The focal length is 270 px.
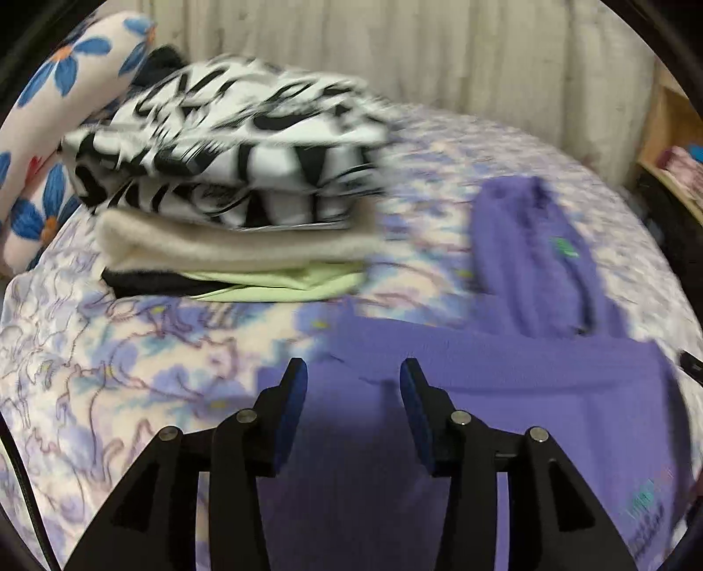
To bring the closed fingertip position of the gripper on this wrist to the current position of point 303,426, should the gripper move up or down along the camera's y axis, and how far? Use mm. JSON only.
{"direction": "down", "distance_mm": 33}

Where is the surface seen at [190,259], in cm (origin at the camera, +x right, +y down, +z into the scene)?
(-13.1, -3.1, 19.3)

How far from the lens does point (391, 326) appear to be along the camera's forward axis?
176 mm

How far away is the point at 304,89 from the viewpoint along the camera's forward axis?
0.22 m

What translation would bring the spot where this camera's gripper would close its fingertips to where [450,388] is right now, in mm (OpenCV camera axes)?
(59, 18, 14)

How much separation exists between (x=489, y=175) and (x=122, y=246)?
52.8 cm

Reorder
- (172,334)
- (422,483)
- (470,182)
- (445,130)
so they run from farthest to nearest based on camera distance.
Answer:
(445,130), (470,182), (172,334), (422,483)

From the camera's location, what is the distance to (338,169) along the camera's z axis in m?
0.15

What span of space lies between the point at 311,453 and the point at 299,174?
154 mm

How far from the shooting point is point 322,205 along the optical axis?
6.66 inches

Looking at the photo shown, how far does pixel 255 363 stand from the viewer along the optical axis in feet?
0.59

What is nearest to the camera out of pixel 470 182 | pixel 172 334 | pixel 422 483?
pixel 422 483

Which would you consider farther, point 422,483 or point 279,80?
point 279,80

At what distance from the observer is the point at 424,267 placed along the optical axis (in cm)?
24.9

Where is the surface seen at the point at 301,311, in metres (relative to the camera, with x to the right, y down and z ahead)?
(-0.038, 0.011, 0.211)

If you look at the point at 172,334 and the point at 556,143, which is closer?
the point at 172,334

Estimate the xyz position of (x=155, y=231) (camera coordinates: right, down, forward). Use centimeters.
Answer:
(-15.5, -5.3, 17.1)

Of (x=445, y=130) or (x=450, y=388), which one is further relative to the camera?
(x=445, y=130)

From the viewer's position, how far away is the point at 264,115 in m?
0.15

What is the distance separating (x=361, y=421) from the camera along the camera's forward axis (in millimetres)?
133

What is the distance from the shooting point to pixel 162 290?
20.3 cm

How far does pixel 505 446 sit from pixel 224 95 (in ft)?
1.01

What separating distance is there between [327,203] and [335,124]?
0.177ft

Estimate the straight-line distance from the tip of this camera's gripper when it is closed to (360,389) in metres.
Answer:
0.02

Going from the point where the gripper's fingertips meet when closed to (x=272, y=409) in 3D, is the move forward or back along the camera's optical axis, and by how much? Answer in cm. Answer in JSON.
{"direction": "back", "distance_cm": 4.9}

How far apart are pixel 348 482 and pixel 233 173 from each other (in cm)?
18.1

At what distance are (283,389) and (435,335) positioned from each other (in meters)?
0.11
